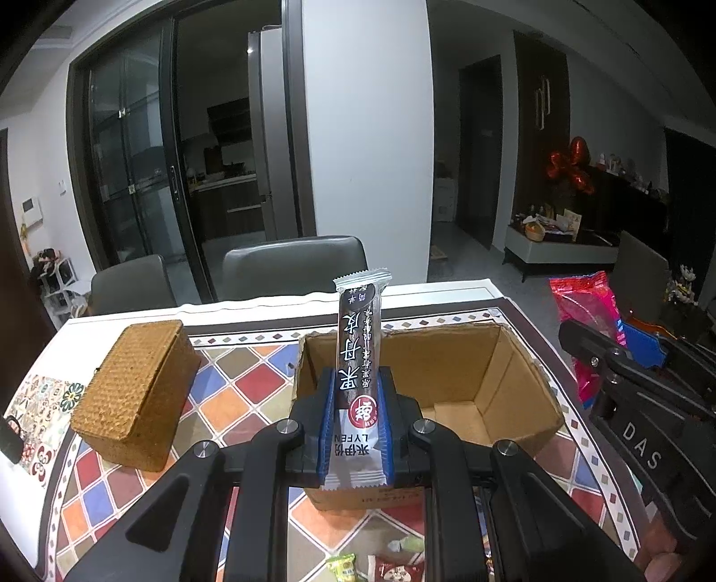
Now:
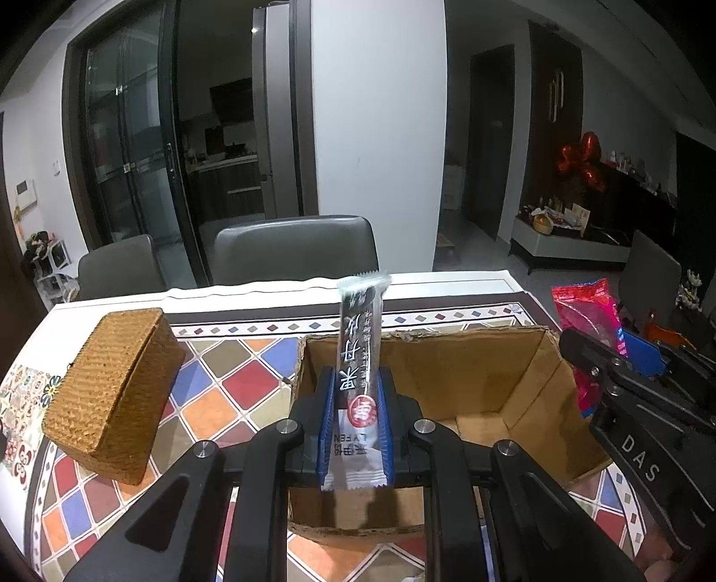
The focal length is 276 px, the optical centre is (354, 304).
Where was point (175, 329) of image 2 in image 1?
[191, 339]
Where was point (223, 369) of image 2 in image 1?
[235, 371]
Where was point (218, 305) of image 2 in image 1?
[228, 318]
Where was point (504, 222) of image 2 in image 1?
[497, 231]
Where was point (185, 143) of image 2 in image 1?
[185, 163]
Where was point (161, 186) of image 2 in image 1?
[164, 206]
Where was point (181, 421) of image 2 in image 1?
[199, 415]
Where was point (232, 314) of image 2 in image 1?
[242, 325]
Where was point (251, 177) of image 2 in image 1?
[250, 196]
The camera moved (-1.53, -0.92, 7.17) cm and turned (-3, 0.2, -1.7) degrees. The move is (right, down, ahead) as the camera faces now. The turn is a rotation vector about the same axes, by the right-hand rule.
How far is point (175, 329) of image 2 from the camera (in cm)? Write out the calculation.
Same point in image 1: (191, 339)
Lens distortion: too large to triangulate
Depth ≈ 45.0 cm
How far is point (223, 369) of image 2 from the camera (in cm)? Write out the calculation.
Same point in image 1: (235, 371)
Lens distortion: too large to triangulate
Depth ≈ 37.8 cm
